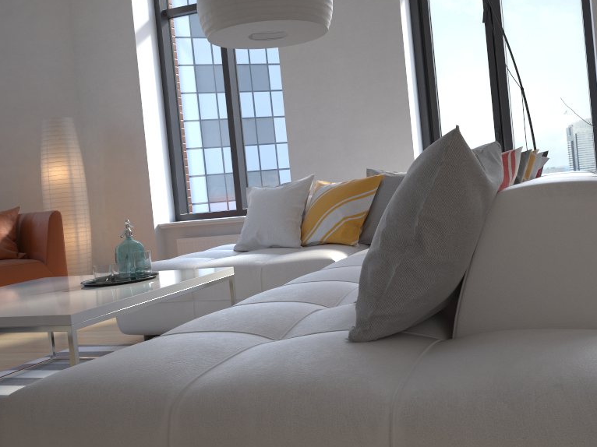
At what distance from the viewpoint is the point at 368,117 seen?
17.0 feet

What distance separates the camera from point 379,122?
5139 millimetres

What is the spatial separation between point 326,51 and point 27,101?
266 cm

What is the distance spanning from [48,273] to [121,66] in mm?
2007

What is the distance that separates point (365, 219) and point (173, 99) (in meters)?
2.92

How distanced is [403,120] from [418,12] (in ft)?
3.13

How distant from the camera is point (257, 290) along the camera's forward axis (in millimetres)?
3572

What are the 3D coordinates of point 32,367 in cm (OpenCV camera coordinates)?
(-130, 71, 347)

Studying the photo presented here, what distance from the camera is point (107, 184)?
240 inches

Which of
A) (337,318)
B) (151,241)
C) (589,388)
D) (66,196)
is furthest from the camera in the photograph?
(151,241)

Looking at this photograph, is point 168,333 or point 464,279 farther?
point 168,333

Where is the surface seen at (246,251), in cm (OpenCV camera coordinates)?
(-32, 17, 437)

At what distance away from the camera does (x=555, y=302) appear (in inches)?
57.8

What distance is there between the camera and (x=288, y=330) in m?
1.77

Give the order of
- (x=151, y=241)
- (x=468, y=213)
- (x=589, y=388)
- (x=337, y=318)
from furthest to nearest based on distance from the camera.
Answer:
(x=151, y=241)
(x=337, y=318)
(x=468, y=213)
(x=589, y=388)

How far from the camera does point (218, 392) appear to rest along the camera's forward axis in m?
1.27

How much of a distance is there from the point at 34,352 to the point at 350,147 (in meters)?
2.62

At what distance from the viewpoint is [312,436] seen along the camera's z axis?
3.78 ft

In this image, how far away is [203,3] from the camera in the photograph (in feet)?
9.50

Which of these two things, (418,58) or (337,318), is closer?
(337,318)

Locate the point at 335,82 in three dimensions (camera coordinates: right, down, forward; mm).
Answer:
(283, -1076, 5246)

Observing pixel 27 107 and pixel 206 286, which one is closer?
pixel 206 286

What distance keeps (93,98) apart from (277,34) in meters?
3.24
